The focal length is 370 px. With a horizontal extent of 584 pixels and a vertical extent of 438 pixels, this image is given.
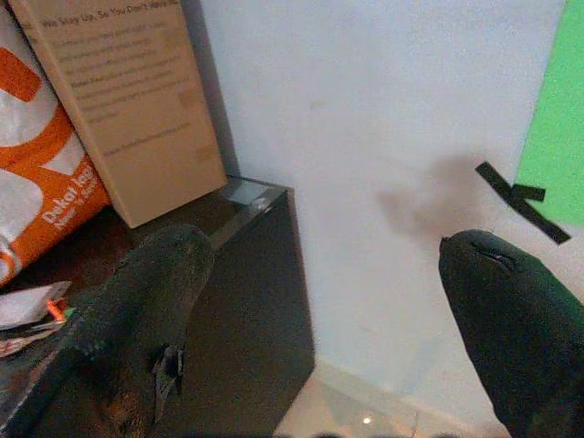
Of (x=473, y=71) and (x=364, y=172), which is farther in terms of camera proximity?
(x=364, y=172)

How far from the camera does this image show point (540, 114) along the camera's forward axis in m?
0.369

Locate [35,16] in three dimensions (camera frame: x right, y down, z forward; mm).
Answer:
(-279, -220, 399)

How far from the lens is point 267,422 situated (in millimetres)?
795

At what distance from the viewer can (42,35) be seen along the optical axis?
409 millimetres

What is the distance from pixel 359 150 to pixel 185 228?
0.458 meters

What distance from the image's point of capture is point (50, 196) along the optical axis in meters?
0.508

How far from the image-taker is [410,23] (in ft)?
1.296

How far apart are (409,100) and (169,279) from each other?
43.1 cm

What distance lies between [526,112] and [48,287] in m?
0.584

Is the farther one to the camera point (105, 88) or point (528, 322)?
point (105, 88)

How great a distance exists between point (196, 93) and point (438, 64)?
0.334m

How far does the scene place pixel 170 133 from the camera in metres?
0.542

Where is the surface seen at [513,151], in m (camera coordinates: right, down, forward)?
(0.242, -0.074, 0.404)

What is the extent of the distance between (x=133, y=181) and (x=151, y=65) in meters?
0.163

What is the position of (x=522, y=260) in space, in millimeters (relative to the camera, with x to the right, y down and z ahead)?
(49, 9, 78)

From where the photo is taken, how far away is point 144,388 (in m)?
0.066

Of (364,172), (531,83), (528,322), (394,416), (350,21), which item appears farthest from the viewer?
(394,416)

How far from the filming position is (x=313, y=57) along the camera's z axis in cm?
48.3

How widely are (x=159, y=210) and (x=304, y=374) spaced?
54.3 cm

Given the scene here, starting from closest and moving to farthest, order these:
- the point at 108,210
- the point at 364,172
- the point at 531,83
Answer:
the point at 531,83
the point at 364,172
the point at 108,210

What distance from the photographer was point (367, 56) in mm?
443
